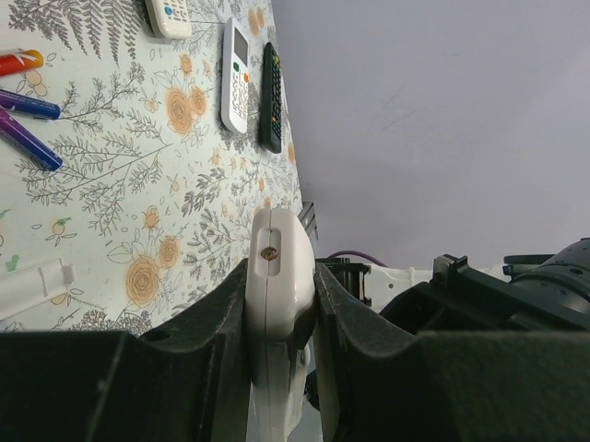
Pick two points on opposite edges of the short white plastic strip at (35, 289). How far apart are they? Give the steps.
Physical size ≈ 2.3 cm
Edge pixels: (26, 268), (41, 303)
Size in the image = √((41 − 26)² + (303 − 268)²) = 38 px
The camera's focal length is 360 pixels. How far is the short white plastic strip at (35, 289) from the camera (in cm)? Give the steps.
Distance from the camera = focal length × physical size / size in the image = 360 × 2.3 / 38 = 21.8 cm
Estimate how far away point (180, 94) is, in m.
0.365
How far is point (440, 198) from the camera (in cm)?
74.0
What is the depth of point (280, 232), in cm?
11.3
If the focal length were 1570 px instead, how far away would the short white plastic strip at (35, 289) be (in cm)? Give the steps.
Distance from the camera = focal length × physical size / size in the image = 1570 × 2.3 / 38 = 95.0 cm
